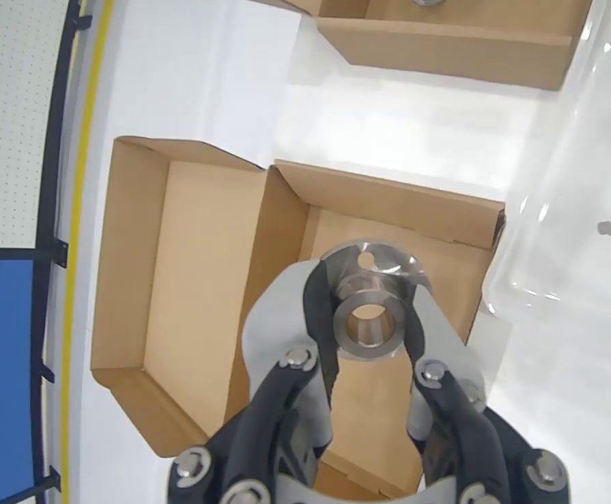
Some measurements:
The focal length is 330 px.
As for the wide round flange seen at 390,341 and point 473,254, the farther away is point 473,254.
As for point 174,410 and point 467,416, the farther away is point 174,410.
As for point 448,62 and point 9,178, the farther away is point 9,178.
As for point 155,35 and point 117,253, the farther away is point 155,35.
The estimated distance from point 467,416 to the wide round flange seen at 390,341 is 0.06m.
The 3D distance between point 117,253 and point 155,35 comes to 1.24m.
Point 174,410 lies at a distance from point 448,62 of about 0.45m.
